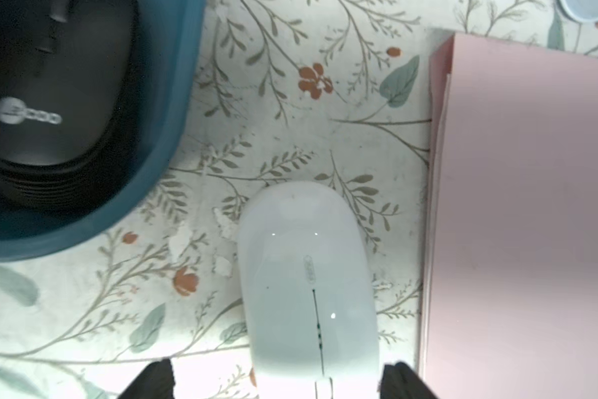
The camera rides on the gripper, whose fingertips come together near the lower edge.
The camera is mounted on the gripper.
how far do I still have to push forward to be even with the pink folder near column 594, row 258
0.093 m
In order to align with the pink folder near column 594, row 258, should the arm translate left or right?
Right
